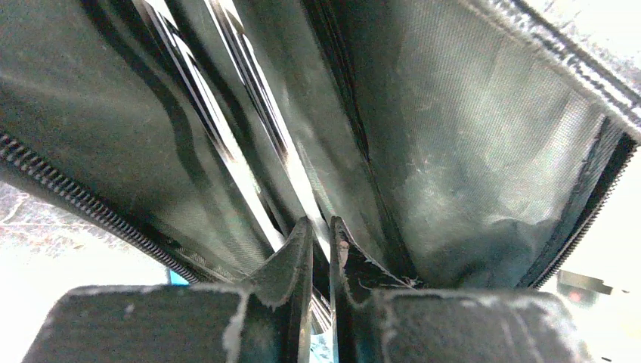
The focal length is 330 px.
[request] Checking: how far is the racket located at x=239, y=168 from my camera right now, in inches?
[reply] About 6.2 inches.
[request] whats closer to the camera the point at x=65, y=178 or the point at x=386, y=280
[reply] The point at x=386, y=280 sits closer.
[request] Length of the straight line joining the racket located at x=239, y=168 and the point at x=65, y=178, in inches?
[reply] Best guess: 2.6 inches.
[request] Can you estimate how far the point at x=29, y=43 is from the point at x=38, y=308, in inches?
[reply] Roughly 3.7 inches in a straight line.
[request] Range to the point at x=29, y=43, in inches?
[reply] 3.6 inches.
[request] Estimate how far from the lens the point at x=153, y=147 is. In inches, please.
[reply] Around 5.2 inches.
[request] Is the point at x=32, y=304 nearer than 2 inches to the camera or not? Reply YES or NO.
[reply] NO
[request] Report the depth value at the point at x=30, y=86. In inches, please.
[reply] Looks like 3.8 inches.
